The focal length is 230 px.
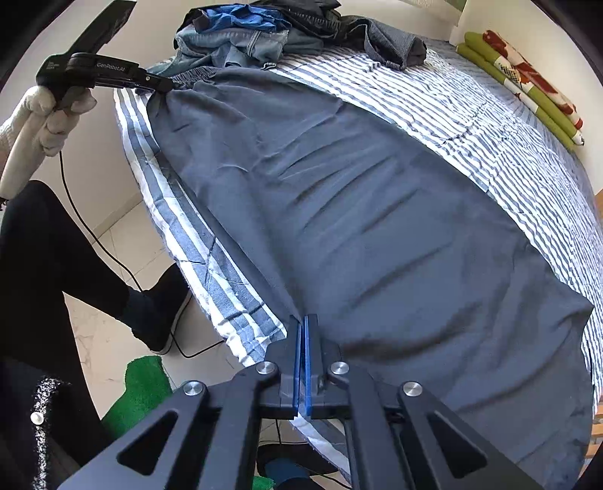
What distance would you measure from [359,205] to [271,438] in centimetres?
59.1

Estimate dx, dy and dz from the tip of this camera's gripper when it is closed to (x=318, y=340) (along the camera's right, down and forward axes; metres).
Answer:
(0.006, -0.003, -0.035)

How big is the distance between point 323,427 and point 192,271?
0.123 metres

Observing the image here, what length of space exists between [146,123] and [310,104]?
194 millimetres

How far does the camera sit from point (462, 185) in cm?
18.1

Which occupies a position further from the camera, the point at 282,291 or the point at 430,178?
the point at 430,178

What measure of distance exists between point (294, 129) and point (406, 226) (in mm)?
142

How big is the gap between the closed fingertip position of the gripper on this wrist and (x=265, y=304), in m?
0.027

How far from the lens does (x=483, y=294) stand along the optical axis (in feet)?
0.472

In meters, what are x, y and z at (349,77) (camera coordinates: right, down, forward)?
(0.074, -0.281, 0.270)

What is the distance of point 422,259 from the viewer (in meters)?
0.155

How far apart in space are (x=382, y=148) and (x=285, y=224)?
12.9 centimetres

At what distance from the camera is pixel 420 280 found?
0.150m

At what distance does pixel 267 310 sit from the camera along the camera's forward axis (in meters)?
0.135

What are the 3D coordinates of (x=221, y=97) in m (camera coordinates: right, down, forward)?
(-0.095, -0.193, 0.212)

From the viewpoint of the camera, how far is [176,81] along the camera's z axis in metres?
0.192

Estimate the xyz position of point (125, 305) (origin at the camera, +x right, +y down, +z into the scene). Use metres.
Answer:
(-0.387, 0.098, 0.396)

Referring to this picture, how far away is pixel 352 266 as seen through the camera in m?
0.154

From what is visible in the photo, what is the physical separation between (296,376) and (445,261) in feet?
0.465

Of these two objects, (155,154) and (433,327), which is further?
(155,154)

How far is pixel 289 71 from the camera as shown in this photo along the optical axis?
27.3cm

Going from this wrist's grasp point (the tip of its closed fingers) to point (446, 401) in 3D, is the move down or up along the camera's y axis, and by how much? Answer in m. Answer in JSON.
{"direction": "down", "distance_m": 0.063}

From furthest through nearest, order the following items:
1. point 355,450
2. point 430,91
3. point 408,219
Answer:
1. point 430,91
2. point 408,219
3. point 355,450

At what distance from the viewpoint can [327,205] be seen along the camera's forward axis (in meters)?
0.172

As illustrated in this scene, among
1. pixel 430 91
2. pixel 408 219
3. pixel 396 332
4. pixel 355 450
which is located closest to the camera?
pixel 355 450

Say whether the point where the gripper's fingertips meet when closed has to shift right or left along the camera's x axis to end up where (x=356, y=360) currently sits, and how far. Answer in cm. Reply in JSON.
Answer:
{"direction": "right", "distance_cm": 3.4}

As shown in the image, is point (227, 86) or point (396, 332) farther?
point (227, 86)
